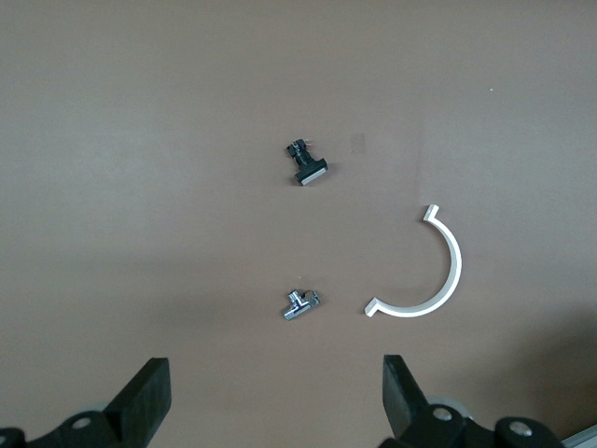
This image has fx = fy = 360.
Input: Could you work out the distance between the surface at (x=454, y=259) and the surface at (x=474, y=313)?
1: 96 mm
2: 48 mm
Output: 1
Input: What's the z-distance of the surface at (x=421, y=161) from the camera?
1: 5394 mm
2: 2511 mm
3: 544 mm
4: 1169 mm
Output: 3
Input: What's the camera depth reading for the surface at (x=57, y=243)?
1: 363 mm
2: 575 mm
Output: 2
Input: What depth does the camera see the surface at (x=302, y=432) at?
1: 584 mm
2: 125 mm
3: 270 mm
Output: 1
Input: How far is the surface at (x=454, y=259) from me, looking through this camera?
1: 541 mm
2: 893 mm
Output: 1
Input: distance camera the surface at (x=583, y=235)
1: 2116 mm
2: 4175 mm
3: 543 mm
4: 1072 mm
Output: 3
